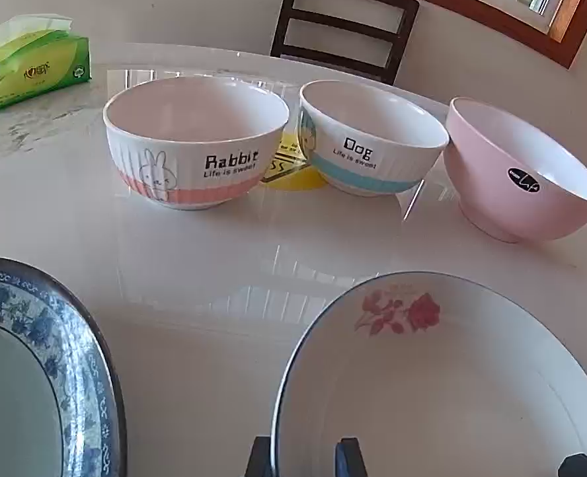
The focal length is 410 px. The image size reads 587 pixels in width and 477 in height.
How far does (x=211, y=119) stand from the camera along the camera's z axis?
0.290 meters

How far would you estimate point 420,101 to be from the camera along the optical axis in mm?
567

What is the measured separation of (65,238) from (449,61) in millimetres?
1150

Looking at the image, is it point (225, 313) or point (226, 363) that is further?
point (225, 313)

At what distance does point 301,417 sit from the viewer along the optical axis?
11.4 centimetres

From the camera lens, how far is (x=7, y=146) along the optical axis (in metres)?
0.299

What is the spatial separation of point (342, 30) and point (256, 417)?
1.109 metres

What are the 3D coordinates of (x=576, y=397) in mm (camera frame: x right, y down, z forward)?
(140, 69, 152)

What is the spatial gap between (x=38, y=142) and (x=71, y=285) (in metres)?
0.195

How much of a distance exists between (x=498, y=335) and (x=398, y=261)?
0.098m

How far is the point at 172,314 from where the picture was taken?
0.634ft

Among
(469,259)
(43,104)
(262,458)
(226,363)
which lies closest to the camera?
(262,458)

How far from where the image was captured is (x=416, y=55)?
1.060 metres

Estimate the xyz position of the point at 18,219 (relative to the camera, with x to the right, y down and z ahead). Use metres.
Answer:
(-0.183, -0.024, 0.229)

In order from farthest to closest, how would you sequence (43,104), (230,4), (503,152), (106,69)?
(230,4) > (106,69) > (43,104) > (503,152)

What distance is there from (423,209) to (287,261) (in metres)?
0.142

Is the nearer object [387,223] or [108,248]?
[108,248]

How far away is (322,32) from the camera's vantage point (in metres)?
1.038

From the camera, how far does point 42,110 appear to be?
1.185ft

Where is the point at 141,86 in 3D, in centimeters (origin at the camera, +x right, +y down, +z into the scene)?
(-10.4, -11.2, 25.9)

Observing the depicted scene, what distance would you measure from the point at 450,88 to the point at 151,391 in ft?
3.971

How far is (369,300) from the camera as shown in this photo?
0.502 ft

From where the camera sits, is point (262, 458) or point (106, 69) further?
point (106, 69)
